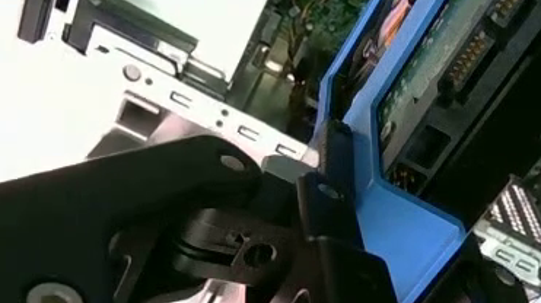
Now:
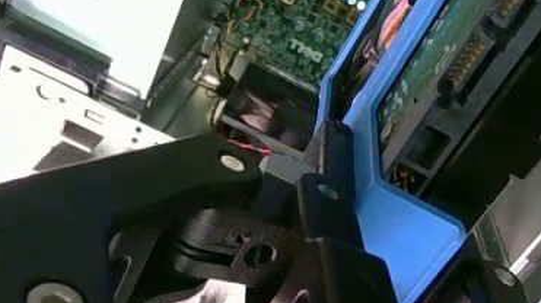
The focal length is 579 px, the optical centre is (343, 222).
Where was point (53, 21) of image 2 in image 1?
[141, 0]
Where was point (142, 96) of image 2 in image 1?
[226, 79]
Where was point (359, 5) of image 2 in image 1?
out of view
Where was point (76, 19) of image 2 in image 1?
out of view
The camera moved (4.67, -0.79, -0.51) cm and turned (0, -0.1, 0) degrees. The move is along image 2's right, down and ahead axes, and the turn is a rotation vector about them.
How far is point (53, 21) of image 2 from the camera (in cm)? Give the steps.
Match in image 1: (141, 0)
Lens distortion: small
Corrected for the turn = (141, 0) rotated by (0, 0.1, 0) degrees = (142, 0)
Shift in x = 142 - 53 = 89 px
Pixels from centre = 142 - 343 = -201 px
Depth = (focal length * move right - pixels from centre * move ahead) / shift = (579 * 4.67 - (-201) * (-0.51)) / 89 = (2703.93 - 102.51) / 89 = 2601.42 / 89 = 29.2 cm
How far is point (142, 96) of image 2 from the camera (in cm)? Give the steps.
Match in image 1: (226, 79)
Lens distortion: small
Corrected for the turn = (226, 79) rotated by (0, 0.1, 0) degrees = (227, 79)
Shift in x = 227 - 142 = 85 px
Pixels from centre = 227 - 343 = -116 px
Depth = (focal length * move right - pixels from centre * move ahead) / shift = (579 * 4.67 - (-116) * (-0.51)) / 85 = (2703.93 - 59.16) / 85 = 2644.77 / 85 = 31.1 cm
